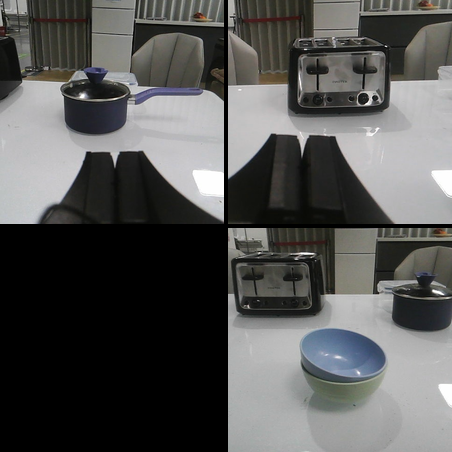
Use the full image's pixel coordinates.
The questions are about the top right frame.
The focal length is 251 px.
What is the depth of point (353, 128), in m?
0.583
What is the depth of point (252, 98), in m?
0.795
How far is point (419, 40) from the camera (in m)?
1.685
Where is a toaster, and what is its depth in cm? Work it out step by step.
Pixel: (339, 73)
Edges: (288, 76), (389, 74)
Apparent span = √((389 − 288)² + (76 − 74)²) = 101 px
Actual span ≈ 24.9 cm
Depth = focal length × actual span ÷ apparent span = 251 × 24.9 ÷ 101 = 61.9 cm
